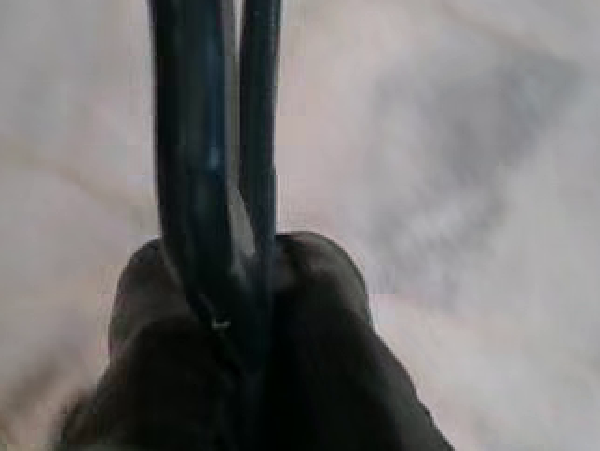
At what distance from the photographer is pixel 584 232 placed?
26.31 inches

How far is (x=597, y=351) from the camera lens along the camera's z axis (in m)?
0.663

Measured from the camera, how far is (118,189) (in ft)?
2.025

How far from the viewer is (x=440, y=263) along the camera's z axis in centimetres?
64.9

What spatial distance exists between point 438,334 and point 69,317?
1.006ft

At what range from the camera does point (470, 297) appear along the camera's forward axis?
65.0 cm

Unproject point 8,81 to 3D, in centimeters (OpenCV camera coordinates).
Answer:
(-24.9, -12.4, 61.2)

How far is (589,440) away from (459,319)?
0.145m

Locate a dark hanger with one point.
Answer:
[187, 30]

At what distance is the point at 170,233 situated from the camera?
0.061m

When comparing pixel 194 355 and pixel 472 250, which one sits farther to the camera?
pixel 472 250

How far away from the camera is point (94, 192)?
2.018ft

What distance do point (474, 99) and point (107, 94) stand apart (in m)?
0.311

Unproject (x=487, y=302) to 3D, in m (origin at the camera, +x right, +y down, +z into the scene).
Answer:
(0.152, 0.064, 0.652)

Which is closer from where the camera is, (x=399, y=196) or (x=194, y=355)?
(x=194, y=355)

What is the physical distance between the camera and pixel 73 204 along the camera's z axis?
61.3cm

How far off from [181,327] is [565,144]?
2.142ft
